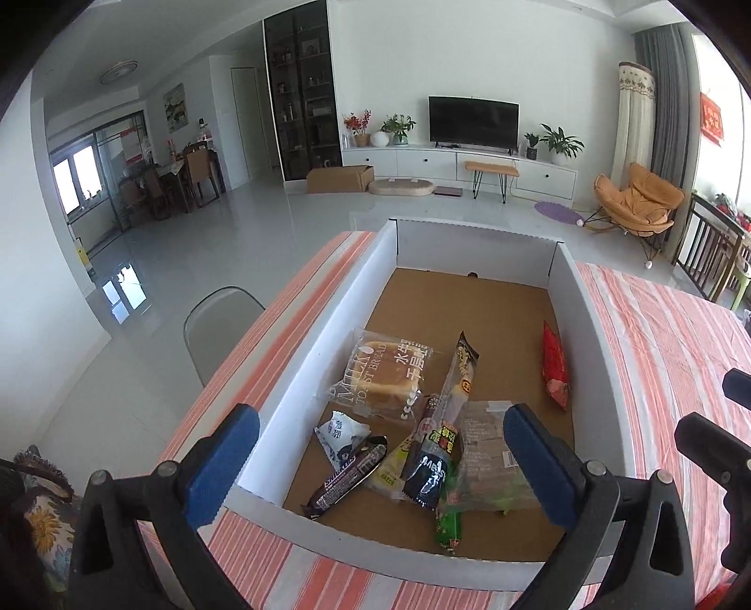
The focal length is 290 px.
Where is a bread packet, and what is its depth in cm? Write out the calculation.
Pixel: (379, 384)
Edge pixels: (346, 367), (420, 386)
Span in the image = sqrt((420 - 346)^2 + (386 - 367)^2) = 76 px
Actual span: about 7.8 cm
Depth = focal length * actual span / span in the image = 290 * 7.8 / 76 = 29.8 cm
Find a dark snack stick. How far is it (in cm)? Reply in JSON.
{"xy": [374, 447], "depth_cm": 25.9}
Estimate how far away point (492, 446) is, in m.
0.236
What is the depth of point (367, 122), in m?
2.449
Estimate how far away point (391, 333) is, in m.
0.394
